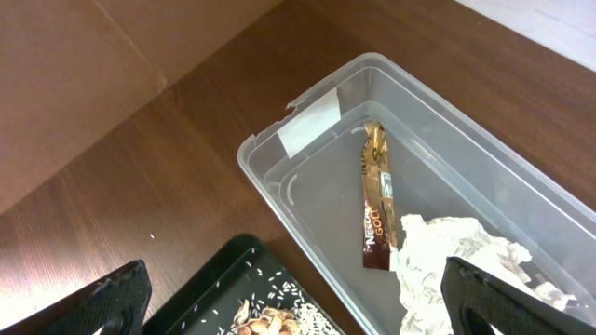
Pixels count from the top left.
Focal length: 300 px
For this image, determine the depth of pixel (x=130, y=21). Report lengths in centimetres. 38.1
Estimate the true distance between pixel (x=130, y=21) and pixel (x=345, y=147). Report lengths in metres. 0.319
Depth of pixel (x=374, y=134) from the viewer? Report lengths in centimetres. 37.2
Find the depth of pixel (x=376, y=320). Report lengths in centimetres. 31.3
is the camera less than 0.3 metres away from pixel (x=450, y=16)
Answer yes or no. No.
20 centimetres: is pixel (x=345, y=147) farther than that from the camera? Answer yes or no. Yes.
